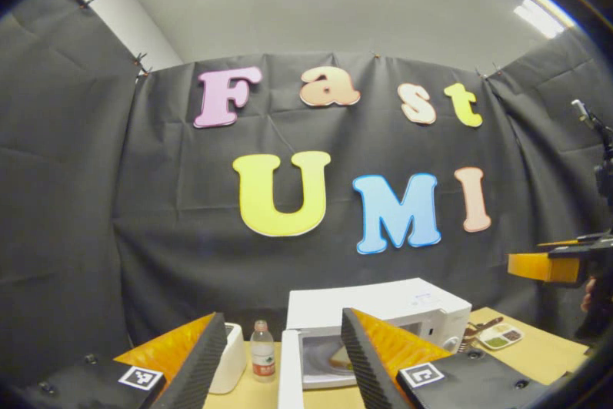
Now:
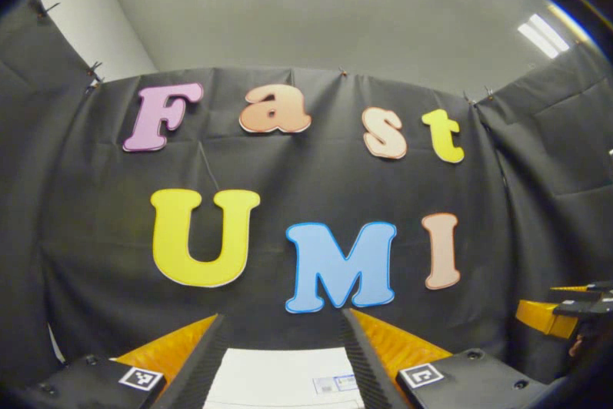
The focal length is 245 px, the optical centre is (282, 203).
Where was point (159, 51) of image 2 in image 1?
[182, 44]
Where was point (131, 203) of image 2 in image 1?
[210, 172]
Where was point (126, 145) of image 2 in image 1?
[197, 123]
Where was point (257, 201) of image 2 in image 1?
[328, 159]
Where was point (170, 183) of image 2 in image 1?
[248, 151]
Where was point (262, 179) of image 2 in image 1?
[327, 142]
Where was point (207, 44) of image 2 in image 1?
[230, 33]
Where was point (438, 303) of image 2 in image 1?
[476, 244]
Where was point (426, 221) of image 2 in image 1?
[458, 173]
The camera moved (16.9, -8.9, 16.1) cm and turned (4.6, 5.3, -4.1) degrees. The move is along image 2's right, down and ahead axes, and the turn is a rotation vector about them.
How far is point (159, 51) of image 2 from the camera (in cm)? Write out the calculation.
In image 1: (182, 44)
Lens distortion: too large to triangulate
Depth ≈ 193.3 cm
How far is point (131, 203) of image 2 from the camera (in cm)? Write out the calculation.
In image 1: (210, 172)
Lens distortion: too large to triangulate
Depth ≈ 69.6 cm
